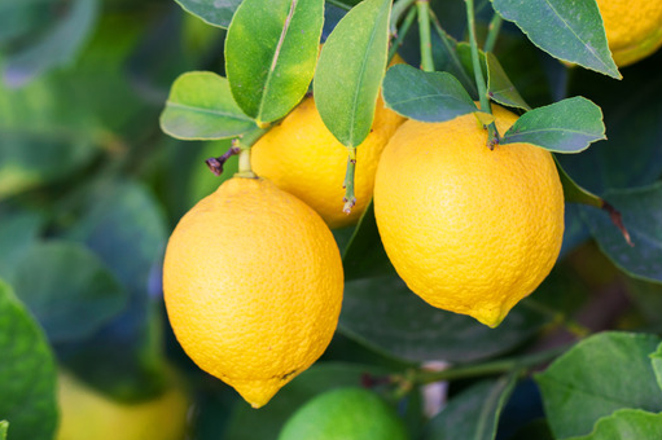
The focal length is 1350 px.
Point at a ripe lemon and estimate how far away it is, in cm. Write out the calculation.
Pixel: (253, 285)
Edge pixels: (242, 179), (263, 404)
Span in the image = √((263 - 242)² + (404 - 179)²) = 226 px
True span ≈ 8.1 cm
Distance from the camera = focal length × true span / span in the image = 1350 × 8.1 / 226 = 48.4 cm
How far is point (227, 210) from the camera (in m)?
0.49
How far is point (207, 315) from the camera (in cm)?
47.7
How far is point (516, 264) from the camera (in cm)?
47.4
